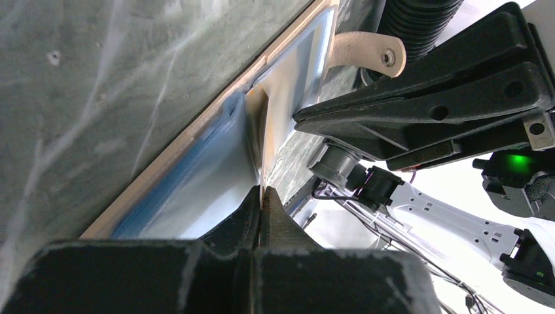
(1) The spot at pixel (189, 53) is how far from the camera, in inches? Digits only.
Solution: 3.3
(2) Work out how far the spot at pixel (446, 248) is from the camera's viewpoint. Give it in inches. Digits only.
Solution: 33.3
(3) At what distance from the camera does the spot at pixel (466, 235) appear, in inches? Digits only.
Solution: 17.7
(4) I'd like the distance from the camera to the spot at pixel (345, 217). Give it in inches. Digits only.
Solution: 46.3
